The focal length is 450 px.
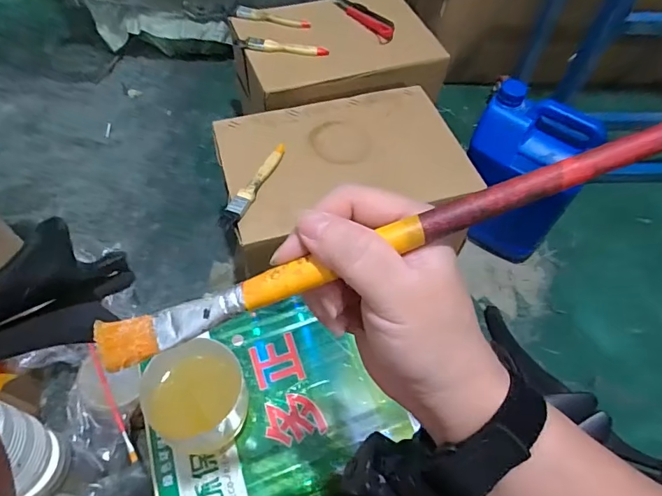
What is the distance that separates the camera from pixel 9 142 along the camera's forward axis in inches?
37.48

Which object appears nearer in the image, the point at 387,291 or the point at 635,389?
the point at 387,291

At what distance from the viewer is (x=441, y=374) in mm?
193

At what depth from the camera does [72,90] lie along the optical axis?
3.486 feet

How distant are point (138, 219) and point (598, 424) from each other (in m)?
0.845

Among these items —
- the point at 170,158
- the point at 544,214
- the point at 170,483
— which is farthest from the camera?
the point at 170,158

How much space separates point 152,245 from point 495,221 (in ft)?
2.214

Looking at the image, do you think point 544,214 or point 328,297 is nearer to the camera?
point 328,297

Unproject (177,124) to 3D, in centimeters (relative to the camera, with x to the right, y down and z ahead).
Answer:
(-35.3, -28.3, 103.1)

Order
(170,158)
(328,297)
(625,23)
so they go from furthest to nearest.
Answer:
(170,158) > (625,23) > (328,297)

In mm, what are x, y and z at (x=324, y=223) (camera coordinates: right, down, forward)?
(-3, -10, 191)

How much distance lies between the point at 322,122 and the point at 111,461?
0.560 meters

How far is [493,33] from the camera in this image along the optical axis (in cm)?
93.5

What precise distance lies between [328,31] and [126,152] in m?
0.505

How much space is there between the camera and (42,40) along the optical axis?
1.164m

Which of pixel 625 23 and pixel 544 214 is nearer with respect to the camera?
pixel 625 23

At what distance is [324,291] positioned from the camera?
0.209m

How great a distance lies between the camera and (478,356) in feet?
0.651

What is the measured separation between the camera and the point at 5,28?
1.174 metres

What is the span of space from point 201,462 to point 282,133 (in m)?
0.456

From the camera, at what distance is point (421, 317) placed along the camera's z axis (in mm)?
188

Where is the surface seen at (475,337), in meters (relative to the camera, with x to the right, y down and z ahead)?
(0.064, 0.040, 0.199)

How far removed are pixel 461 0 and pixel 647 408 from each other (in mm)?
847
